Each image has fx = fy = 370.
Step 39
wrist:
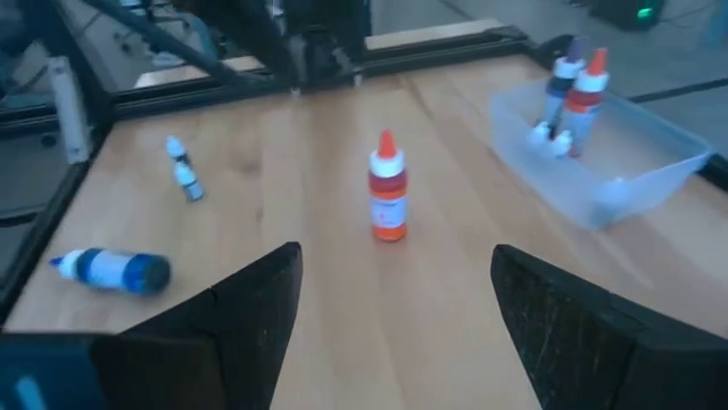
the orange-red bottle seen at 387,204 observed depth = 334mm
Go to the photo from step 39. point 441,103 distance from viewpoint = 561mm
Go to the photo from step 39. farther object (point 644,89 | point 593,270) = Point 644,89
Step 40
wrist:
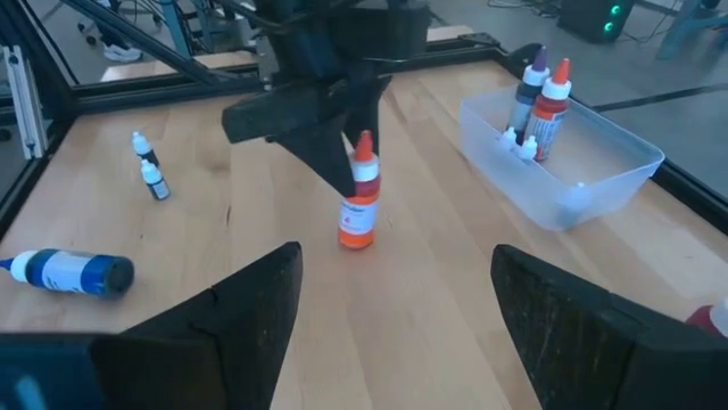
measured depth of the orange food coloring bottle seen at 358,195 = 325mm
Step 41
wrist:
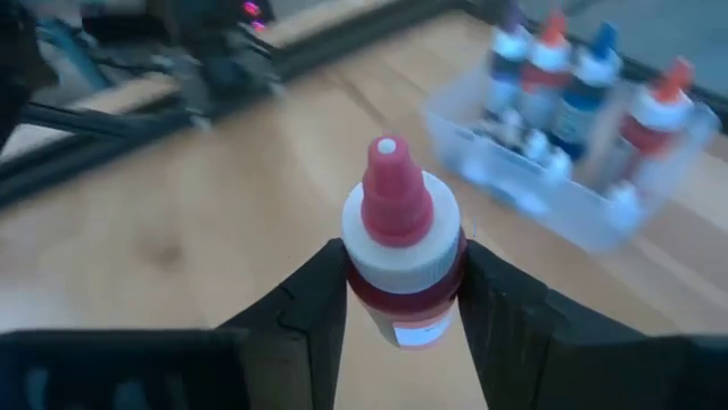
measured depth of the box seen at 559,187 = 266mm
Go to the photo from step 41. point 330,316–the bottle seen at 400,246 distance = 22mm
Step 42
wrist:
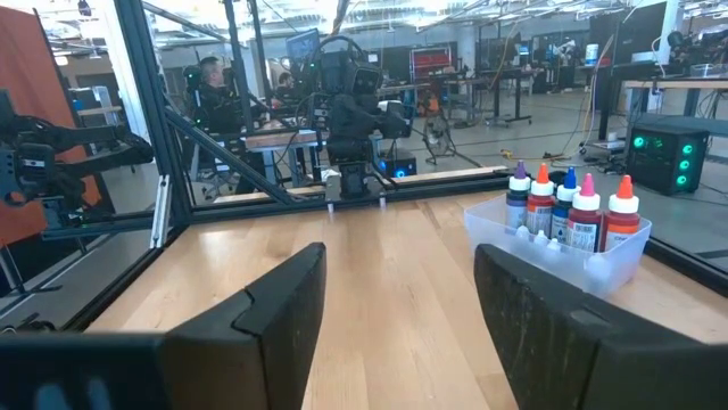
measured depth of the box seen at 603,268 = 377mm
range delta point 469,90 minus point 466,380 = 4291mm
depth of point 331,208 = 747mm
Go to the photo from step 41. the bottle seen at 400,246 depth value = 81mm
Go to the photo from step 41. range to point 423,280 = 85mm
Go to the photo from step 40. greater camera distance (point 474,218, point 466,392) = Point 474,218
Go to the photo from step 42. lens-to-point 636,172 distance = 3325mm
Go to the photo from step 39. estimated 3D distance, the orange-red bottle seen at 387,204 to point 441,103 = 291mm
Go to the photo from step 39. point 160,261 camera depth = 338mm
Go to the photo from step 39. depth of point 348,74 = 622mm
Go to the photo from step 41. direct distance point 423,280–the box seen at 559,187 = 225mm
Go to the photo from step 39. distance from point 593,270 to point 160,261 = 392mm
